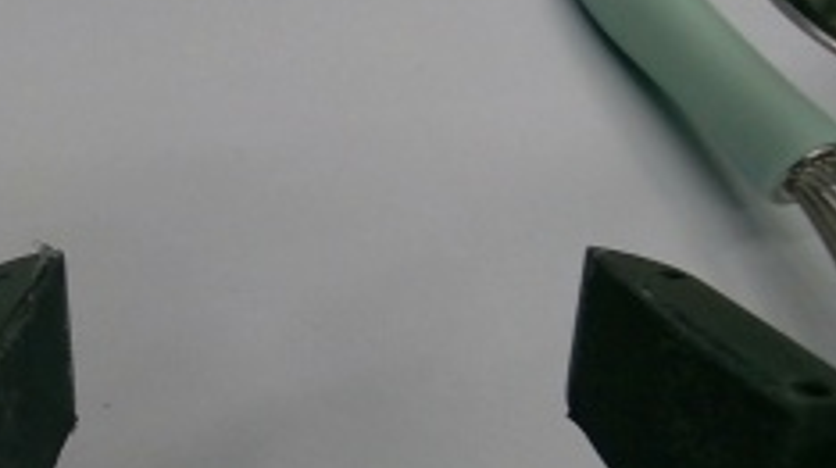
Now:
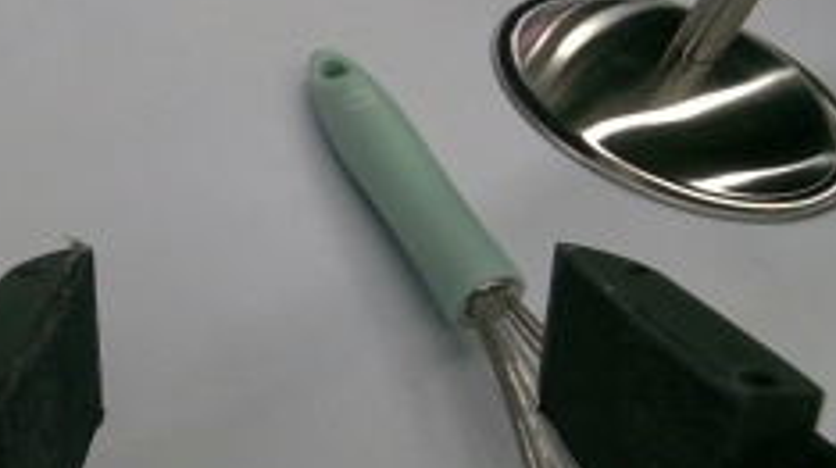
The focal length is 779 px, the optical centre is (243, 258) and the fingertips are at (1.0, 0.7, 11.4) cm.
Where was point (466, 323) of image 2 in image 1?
[782, 197]
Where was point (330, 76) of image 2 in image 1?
out of view
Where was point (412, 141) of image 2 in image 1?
[699, 7]
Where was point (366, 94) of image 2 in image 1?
out of view
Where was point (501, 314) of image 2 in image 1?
[831, 184]
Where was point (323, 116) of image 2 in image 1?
out of view
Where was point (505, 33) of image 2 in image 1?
out of view
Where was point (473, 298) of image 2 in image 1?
[798, 167]
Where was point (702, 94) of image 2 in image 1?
out of view
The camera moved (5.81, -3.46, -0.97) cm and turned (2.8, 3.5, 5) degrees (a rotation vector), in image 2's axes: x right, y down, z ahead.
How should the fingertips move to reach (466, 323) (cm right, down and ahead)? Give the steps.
In image 1: (782, 197)
Lens distortion: small
With the camera's turn undone = (782, 197) rotated by (-2.8, -3.5, -5) degrees = (707, 194)
Parallax in x = 707 − 466 = 241 px
Pixels from centre = 707 − 243 = 464 px
Depth = (focal length × move right − pixels from centre × move ahead) ÷ parallax = (779 × 5.81 − 464 × (-0.97)) ÷ 241 = (4525.99 − (-450.08)) ÷ 241 = 4976.07 ÷ 241 = 20.6 cm
Right of the camera = (x − centre x) × depth ÷ focal length = (466 − 243) × 20.6 ÷ 779 = 5.9 cm
Down from the camera = (y − centre y) × depth ÷ focal length = (323 − 258) × 20.6 ÷ 779 = 1.7 cm
Offset = (right, down, depth) − fingertips = (5.9, 1.7, 20.6) − (1.0, 0.7, 11.4) = (4.9, 1.0, 9.2) cm
Between the fingers? no
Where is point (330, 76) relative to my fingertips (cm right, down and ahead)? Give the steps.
In image 1: out of view, so can't triangulate
Depth ≈ 27.8 cm
Right of the camera = (x − centre x) × depth ÷ focal length = (330 − 243) × 27.8 ÷ 779 = 3.1 cm
Down from the camera = (y − centre y) × depth ÷ focal length = (76 − 258) × 27.8 ÷ 779 = -6.5 cm
Offset = (right, down, depth) − fingertips = (3.1, -6.5, 27.8) − (1.0, 0.7, 11.4) = (2.1, -7.2, 16.4) cm
Between the fingers? no
